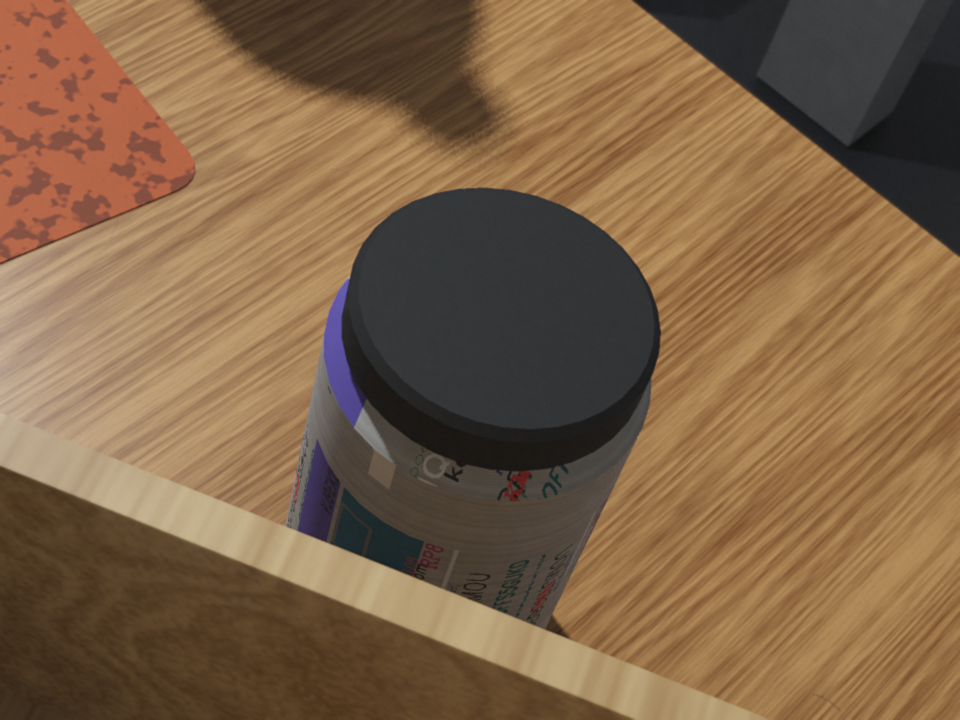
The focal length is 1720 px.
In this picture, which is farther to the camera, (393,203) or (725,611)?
(393,203)

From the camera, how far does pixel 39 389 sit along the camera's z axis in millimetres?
499

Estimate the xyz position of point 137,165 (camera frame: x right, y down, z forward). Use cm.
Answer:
(-11.0, -6.3, 55.4)

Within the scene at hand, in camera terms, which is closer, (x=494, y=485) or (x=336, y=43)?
(x=494, y=485)

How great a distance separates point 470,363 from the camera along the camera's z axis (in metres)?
0.354

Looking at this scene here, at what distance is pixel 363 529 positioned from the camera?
0.385 m

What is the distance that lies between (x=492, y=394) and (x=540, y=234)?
0.150ft

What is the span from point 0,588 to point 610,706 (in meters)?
0.102

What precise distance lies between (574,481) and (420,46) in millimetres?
286

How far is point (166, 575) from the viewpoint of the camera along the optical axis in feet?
0.835

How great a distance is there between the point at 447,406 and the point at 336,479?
0.155ft

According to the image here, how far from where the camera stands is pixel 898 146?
74.87 inches

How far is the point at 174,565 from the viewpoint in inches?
9.90

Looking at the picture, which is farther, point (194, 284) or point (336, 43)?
point (336, 43)

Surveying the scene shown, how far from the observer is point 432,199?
1.242 feet

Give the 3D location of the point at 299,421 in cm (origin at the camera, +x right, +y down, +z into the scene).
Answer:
(-5.3, 1.8, 50.9)

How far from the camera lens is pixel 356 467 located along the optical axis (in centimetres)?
37.2
